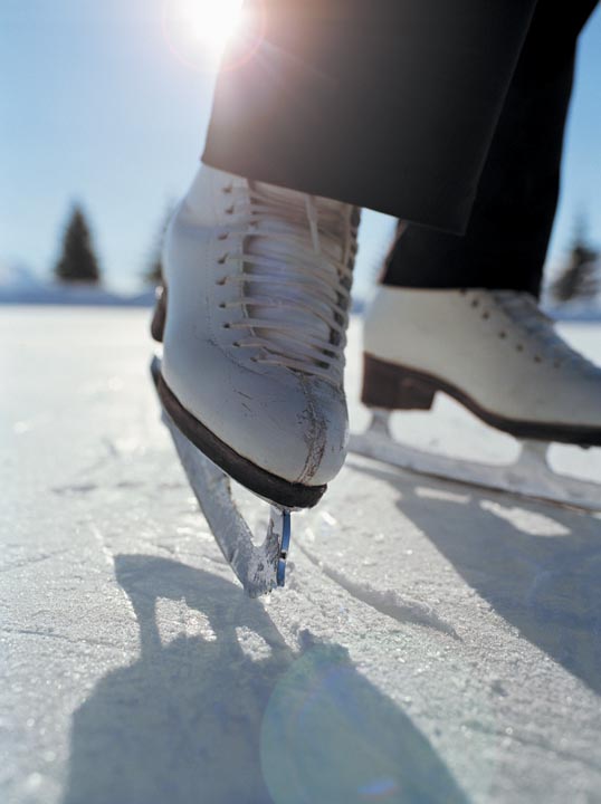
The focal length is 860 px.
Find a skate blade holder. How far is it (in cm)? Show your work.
Position in the image: (231, 520)
Endpoints: (151, 369), (278, 585)
Size in the image = √((278 − 151)² + (585 − 369)²) = 251 px
True size ≈ 13.9 cm
Depth = focal length × true size ÷ size in the image = 860 × 13.9 ÷ 251 = 47.6 cm
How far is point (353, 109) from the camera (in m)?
0.47
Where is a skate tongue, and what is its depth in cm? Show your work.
Position in the image: (294, 267)
Endpoints: (294, 191), (294, 352)
Size in the image = 352 − 191 = 161 px
True size ≈ 9.8 cm
Depth = focal length × true size ÷ size in the image = 860 × 9.8 ÷ 161 = 52.3 cm
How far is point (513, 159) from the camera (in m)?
0.68
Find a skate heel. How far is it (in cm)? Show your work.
Position in the image: (394, 386)
Endpoints: (363, 376), (432, 399)
Size in the image = √((432 − 363)² + (399 − 376)²) = 73 px
True size ≈ 6.6 cm
Depth = focal length × true size ÷ size in the image = 860 × 6.6 ÷ 73 = 77.8 cm
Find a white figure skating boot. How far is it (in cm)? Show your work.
Position in the image: (257, 343)
Endpoints: (250, 182), (264, 587)
Size in the image = √((264 − 250)² + (587 − 182)²) = 405 px
True size ≈ 24.1 cm
Depth = focal length × true size ÷ size in the image = 860 × 24.1 ÷ 405 = 51.2 cm
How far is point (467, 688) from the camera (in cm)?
39.1
